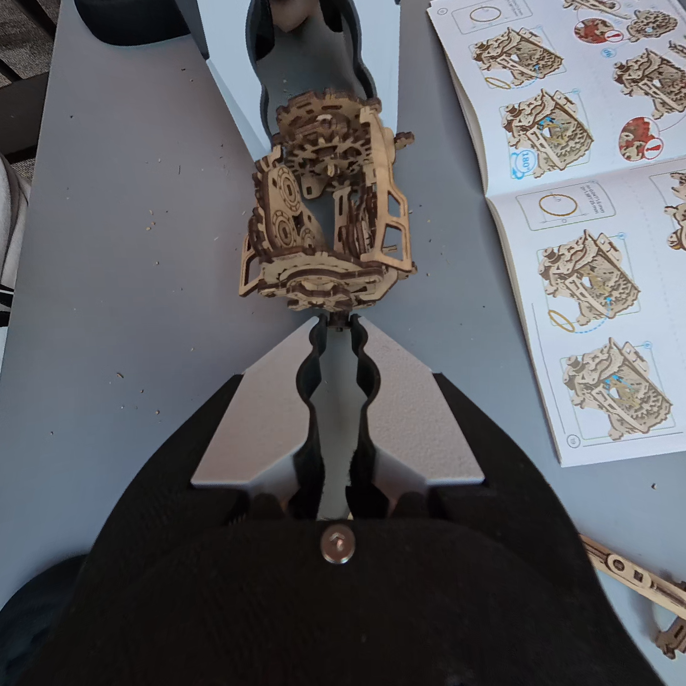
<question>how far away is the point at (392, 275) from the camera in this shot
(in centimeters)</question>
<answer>11.5 cm.</answer>
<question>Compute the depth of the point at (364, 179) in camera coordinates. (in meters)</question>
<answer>0.121 m.</answer>
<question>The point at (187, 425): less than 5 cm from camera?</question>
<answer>No.</answer>
